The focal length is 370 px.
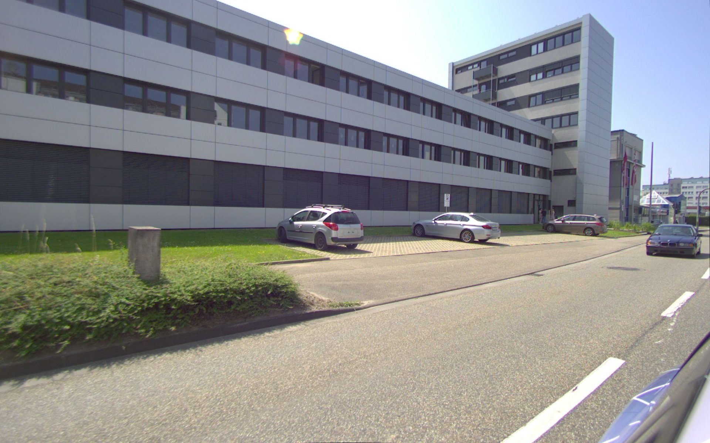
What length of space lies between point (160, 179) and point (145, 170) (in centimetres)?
69

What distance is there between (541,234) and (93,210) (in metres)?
26.2

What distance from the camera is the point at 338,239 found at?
12.7 metres

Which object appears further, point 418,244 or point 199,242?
point 418,244

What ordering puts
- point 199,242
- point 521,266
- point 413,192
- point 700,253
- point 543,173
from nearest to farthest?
point 521,266 < point 199,242 < point 700,253 < point 413,192 < point 543,173

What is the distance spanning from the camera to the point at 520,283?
28.0ft

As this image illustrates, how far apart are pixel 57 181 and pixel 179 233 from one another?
496cm

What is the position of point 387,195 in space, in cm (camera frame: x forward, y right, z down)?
(2653, 271, -153)

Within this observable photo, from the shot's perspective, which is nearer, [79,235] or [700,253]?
[79,235]

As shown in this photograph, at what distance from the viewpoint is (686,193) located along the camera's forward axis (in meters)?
80.0

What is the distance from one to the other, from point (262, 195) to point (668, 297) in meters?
17.4

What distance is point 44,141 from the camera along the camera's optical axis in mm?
14239

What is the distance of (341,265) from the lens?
32.7ft

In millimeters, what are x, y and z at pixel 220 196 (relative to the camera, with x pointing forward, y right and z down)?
(18861, -6691, -1015)

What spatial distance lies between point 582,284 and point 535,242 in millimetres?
12234

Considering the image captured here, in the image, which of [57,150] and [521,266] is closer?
[521,266]

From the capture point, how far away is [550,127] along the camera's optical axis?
1674 inches

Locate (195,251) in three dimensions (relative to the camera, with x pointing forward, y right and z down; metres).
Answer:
(10.83, -4.55, 0.96)

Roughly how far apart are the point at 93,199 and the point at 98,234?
77.3 inches

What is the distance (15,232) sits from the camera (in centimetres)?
1377

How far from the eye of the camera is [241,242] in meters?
13.4

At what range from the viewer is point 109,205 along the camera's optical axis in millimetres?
15636

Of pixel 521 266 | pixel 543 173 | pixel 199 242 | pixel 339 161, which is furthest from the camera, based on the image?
pixel 543 173
